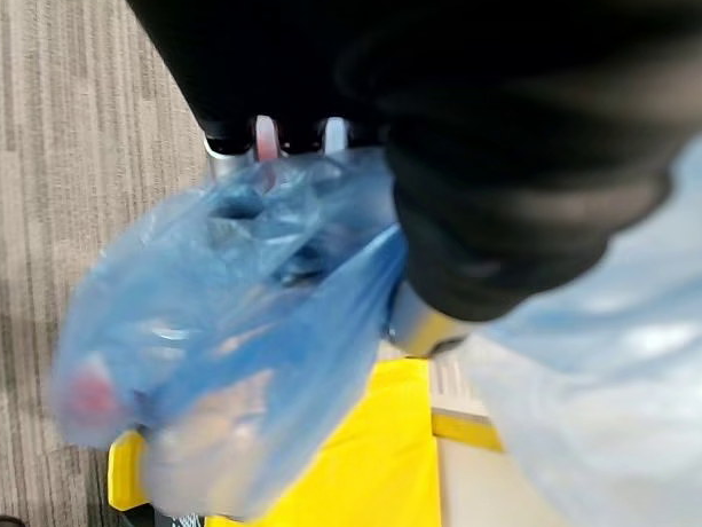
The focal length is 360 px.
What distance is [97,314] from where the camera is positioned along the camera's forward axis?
0.385 feet

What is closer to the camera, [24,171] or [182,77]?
[182,77]

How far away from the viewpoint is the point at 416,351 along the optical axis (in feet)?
0.35

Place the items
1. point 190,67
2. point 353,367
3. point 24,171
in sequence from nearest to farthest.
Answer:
point 190,67 < point 353,367 < point 24,171

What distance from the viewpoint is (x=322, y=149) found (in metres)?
0.11

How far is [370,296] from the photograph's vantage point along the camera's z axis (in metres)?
0.10

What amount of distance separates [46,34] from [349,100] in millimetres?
749

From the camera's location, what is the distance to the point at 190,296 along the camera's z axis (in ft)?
0.35

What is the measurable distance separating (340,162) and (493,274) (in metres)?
0.06

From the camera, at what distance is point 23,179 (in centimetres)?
53.4

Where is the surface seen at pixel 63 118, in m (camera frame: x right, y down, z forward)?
(-0.442, -0.222, 0.575)

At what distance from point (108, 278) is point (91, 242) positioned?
1.881 ft

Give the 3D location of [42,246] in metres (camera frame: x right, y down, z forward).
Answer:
(-0.450, -0.024, 0.539)

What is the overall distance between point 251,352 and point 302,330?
1.6 cm

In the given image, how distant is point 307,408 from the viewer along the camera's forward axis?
0.10 meters

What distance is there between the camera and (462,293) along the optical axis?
0.08 m

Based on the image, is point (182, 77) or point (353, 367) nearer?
point (182, 77)

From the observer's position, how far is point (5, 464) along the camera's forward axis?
480 mm

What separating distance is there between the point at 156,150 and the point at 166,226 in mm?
657

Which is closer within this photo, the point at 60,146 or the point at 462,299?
the point at 462,299

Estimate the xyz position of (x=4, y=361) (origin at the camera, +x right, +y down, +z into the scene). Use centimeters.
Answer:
(-47.4, 13.4, 49.5)

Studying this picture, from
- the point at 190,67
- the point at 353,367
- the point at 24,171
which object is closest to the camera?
the point at 190,67

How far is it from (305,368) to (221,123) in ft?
0.22
